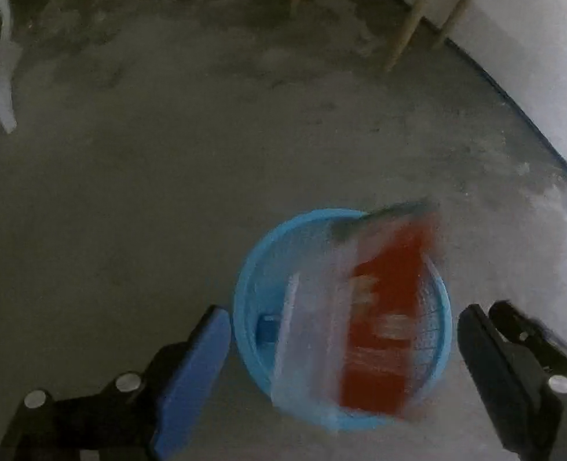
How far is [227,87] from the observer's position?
740 mm

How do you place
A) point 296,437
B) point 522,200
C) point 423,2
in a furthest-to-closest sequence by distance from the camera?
point 522,200
point 423,2
point 296,437

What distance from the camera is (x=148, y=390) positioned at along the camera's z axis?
0.08 meters

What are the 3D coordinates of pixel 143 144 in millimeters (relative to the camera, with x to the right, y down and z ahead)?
(-277, -164, 649)

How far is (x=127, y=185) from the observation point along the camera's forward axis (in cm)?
60.9

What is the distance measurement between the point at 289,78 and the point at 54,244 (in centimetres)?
61.2

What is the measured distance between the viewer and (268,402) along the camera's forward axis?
505 millimetres

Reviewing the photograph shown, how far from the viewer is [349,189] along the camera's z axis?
0.68 meters

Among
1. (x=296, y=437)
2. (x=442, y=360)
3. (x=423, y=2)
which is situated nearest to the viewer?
(x=442, y=360)

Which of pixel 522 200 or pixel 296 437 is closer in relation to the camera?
pixel 296 437

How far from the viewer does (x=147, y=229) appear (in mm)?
584

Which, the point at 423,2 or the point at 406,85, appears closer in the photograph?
the point at 423,2

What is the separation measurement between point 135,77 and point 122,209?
33.1cm

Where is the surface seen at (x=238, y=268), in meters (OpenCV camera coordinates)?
(-0.074, 0.062, 0.585)

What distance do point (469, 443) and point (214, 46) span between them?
102.9 cm

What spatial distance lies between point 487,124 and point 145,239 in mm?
908

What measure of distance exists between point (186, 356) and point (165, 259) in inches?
19.99

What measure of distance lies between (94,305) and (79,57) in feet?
2.01

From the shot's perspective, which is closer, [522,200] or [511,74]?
[522,200]

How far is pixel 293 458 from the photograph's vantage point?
0.47m

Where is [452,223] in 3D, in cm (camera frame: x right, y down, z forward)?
(35.4, -1.4, 69.5)

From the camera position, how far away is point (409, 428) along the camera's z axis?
0.51m

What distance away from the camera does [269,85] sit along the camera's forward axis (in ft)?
2.50
